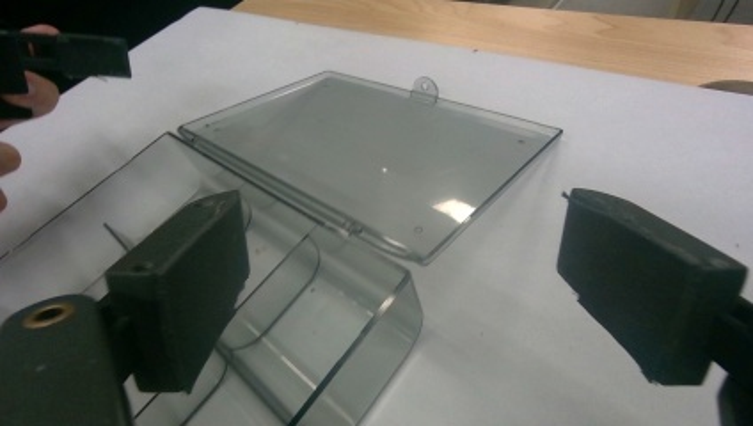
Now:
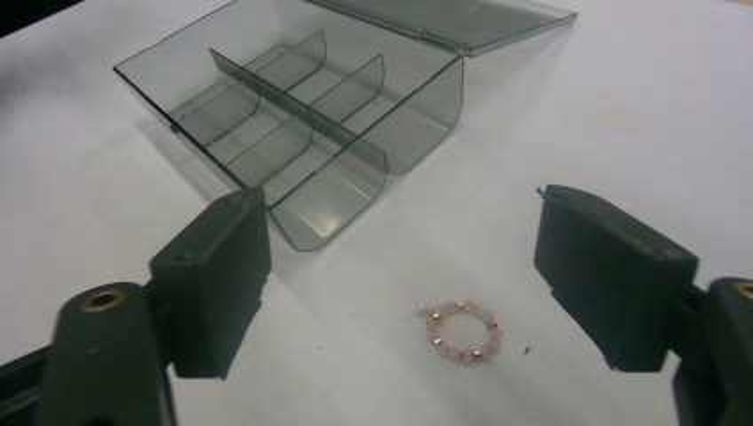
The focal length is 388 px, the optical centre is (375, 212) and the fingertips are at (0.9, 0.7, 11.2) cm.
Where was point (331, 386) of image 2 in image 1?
out of view
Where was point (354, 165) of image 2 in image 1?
out of view
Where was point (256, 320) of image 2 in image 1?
out of view
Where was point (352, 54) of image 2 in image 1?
[279, 220]
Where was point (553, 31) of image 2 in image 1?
[534, 164]
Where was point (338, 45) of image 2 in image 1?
[261, 207]
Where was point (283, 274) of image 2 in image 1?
out of view
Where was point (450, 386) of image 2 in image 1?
out of view
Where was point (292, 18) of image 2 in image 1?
[207, 169]
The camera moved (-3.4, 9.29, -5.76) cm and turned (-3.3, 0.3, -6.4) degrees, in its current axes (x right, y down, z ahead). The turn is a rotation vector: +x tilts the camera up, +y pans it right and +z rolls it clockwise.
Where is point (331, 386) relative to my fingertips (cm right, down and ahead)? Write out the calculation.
Same point in image 1: out of view, so can't triangulate
Depth by eye ≈ 14.9 cm
Right of the camera = (x - centre x) · depth / focal length = (331 - 375) · 14.9 / 388 = -1.7 cm
Down from the camera = (y - centre y) · depth / focal length = (386 - 212) · 14.9 / 388 = 6.7 cm
Offset = (right, down, depth) - fingertips = (-1.7, 6.7, 14.9) - (0.9, 0.7, 11.2) = (-2.6, 6.0, 3.7) cm
If I closed now, would that point be between the fingertips? no
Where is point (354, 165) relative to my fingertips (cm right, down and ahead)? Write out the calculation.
Same point in image 1: out of view, so can't triangulate
Depth by eye ≈ 17.5 cm
Right of the camera = (x - centre x) · depth / focal length = (354 - 375) · 17.5 / 388 = -0.9 cm
Down from the camera = (y - centre y) · depth / focal length = (165 - 212) · 17.5 / 388 = -2.1 cm
Offset = (right, down, depth) - fingertips = (-0.9, -2.1, 17.5) - (0.9, 0.7, 11.2) = (-1.8, -2.8, 6.3) cm
If I closed now, would that point be between the fingertips? no
